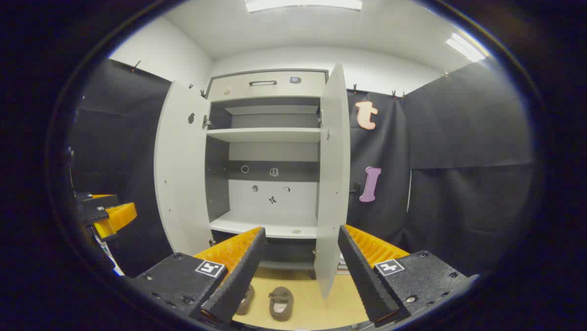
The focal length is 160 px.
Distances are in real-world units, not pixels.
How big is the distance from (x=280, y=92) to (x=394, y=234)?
4.779 feet

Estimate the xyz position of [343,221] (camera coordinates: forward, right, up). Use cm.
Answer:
(29.9, 10.5, -13.5)

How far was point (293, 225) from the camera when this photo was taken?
668 millimetres

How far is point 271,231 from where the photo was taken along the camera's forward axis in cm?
58.3

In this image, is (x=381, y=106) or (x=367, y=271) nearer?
(x=367, y=271)

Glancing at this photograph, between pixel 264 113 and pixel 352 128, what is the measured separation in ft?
2.26

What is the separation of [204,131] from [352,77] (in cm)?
135.6

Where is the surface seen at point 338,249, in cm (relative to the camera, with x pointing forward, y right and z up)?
(30.1, 10.2, -21.9)

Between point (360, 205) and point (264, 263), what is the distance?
84.6cm

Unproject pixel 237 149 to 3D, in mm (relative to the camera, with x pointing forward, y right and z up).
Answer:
(850, -321, 101)

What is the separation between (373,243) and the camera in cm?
9.5

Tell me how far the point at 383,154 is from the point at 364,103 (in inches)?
20.14

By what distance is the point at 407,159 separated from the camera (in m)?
1.06

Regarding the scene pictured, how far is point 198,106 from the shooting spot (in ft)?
1.51

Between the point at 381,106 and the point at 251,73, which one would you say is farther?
the point at 381,106

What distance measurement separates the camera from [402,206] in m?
1.04

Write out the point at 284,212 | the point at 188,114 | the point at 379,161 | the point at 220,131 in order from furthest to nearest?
the point at 379,161
the point at 284,212
the point at 220,131
the point at 188,114

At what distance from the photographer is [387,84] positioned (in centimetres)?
115.3

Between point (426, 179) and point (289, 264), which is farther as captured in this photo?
point (426, 179)

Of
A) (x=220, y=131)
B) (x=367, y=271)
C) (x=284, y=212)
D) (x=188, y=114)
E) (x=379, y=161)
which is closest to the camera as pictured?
(x=367, y=271)

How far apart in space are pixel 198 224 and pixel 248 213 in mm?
348

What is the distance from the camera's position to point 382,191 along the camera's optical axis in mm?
1078

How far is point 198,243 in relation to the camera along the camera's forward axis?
44.0 centimetres
